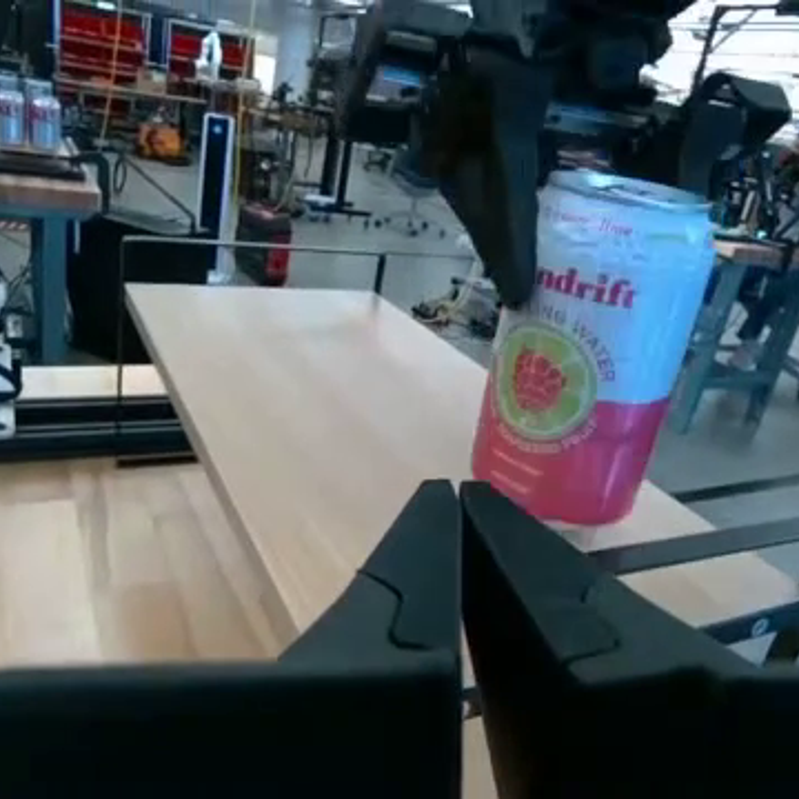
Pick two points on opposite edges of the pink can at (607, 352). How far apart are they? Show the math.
True span ≈ 6.2 cm
Opposite edges: (502, 320), (678, 375)
Span in the image = √((678 − 502)² + (375 − 320)²) = 184 px
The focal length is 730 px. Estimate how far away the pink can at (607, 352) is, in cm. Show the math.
Depth = focal length × true span / span in the image = 730 × 6.2 / 184 = 24.6 cm
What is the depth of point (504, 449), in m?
0.27
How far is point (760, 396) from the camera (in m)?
3.50
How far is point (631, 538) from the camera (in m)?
0.28
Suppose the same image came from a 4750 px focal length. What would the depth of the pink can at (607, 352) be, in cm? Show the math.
Depth = focal length × true span / span in the image = 4750 × 6.2 / 184 = 160.1 cm
